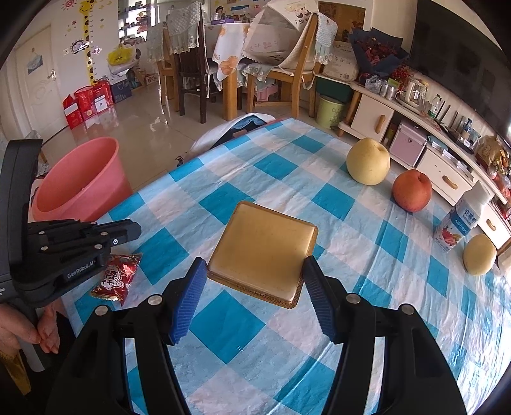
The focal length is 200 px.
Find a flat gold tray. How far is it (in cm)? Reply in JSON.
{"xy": [263, 251], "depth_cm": 12.0}
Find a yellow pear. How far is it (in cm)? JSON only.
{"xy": [368, 165], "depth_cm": 27.0}
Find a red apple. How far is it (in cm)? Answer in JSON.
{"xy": [412, 190], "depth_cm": 24.4}
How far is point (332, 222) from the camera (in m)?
0.252
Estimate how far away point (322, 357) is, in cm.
14.5
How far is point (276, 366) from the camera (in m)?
0.140
